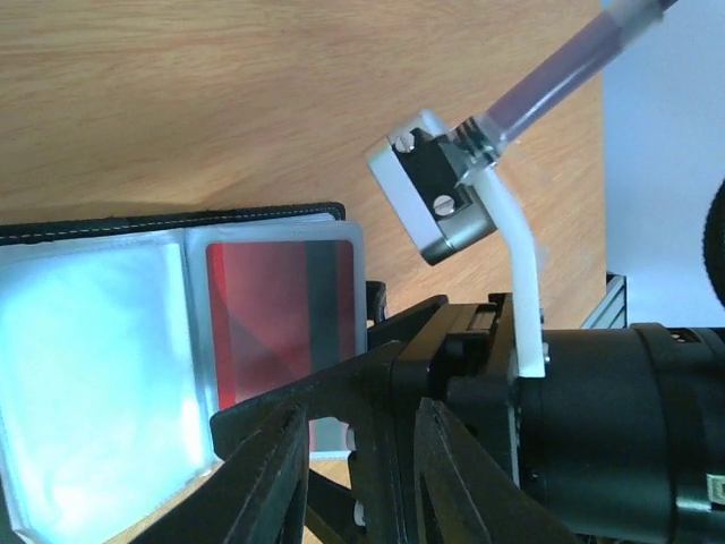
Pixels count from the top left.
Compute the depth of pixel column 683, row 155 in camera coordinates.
17.5 inches.

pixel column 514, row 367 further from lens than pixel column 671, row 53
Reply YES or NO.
NO.

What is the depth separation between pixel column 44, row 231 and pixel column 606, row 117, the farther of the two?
12.7 inches.

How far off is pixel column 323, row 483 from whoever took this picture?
5.6 inches.

